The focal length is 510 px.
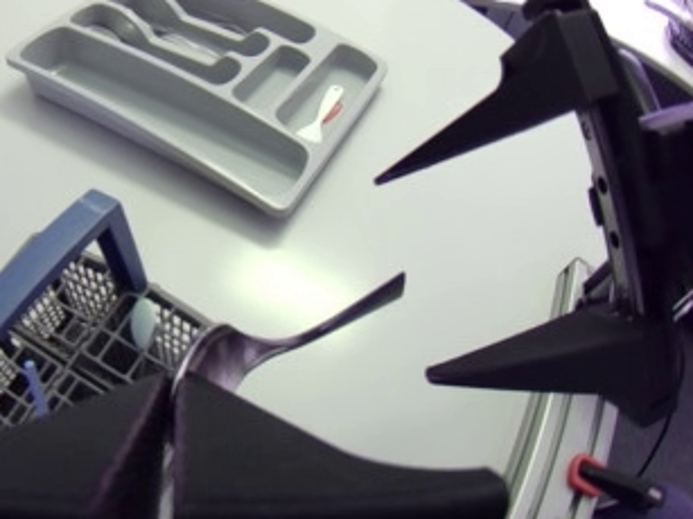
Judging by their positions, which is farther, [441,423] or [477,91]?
[477,91]

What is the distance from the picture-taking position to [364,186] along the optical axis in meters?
0.53

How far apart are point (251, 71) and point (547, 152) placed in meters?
0.40

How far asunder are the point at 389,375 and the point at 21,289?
31.6 centimetres

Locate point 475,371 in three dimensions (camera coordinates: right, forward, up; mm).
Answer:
(45, 169, -37)

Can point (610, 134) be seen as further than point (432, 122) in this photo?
No

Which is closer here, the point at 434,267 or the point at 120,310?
the point at 120,310

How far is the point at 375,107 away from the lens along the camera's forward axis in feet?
1.97

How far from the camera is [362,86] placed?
60.8 cm

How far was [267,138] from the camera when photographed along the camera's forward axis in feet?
1.62

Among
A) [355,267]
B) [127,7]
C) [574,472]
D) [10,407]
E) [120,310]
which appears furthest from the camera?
[127,7]

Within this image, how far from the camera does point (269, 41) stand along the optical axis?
1.817 feet

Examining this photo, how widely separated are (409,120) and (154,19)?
1.152 ft

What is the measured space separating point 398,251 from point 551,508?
273 mm

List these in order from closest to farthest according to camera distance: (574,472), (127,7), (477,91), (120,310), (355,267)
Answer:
(120,310) → (574,472) → (355,267) → (127,7) → (477,91)

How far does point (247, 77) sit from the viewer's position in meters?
0.51

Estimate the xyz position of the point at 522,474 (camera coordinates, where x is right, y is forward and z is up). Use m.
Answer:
(0.152, 0.370, -0.166)

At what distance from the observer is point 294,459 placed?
0.06 metres

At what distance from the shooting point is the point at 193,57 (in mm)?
539

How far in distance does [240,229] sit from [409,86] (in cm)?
32.6

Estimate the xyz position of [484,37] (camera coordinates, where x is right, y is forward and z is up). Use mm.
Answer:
(251, 781, 357)

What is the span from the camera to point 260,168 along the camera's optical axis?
499mm

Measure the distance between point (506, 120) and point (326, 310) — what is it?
0.994 feet
